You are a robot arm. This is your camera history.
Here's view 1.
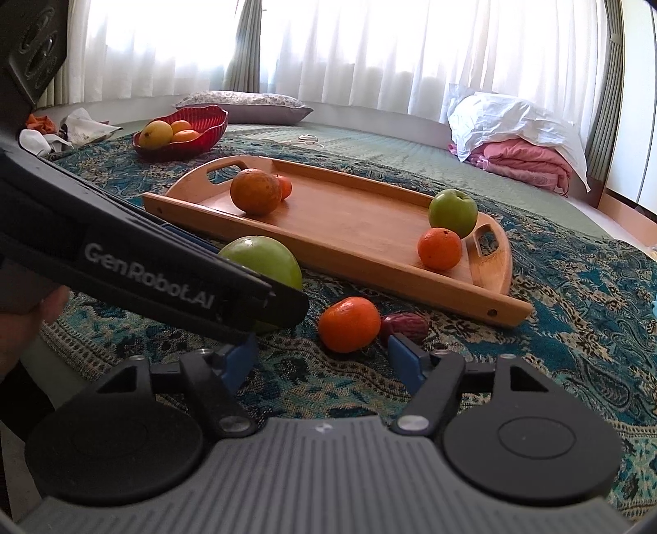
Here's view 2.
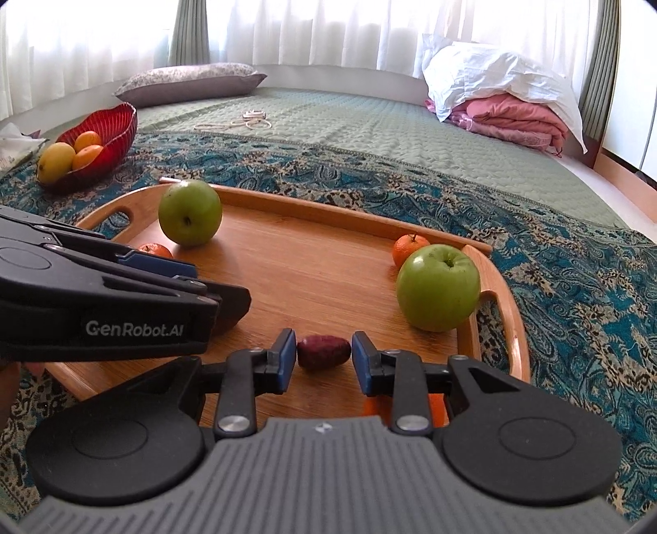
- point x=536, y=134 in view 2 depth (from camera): 93.4 centimeters
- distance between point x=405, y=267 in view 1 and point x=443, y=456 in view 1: 17.7 centimeters
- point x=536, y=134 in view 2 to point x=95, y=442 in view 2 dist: 137.6 centimeters
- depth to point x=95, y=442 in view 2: 4.1 centimeters
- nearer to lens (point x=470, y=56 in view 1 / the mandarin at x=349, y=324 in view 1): The mandarin at x=349, y=324 in view 1
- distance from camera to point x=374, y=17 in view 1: 130.9 centimeters
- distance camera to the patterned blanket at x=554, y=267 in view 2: 29.6 centimeters
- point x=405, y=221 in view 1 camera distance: 35.7 centimeters
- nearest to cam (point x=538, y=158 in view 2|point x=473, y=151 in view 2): Point x=473, y=151 in view 2
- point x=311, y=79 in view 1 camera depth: 160.7 centimeters
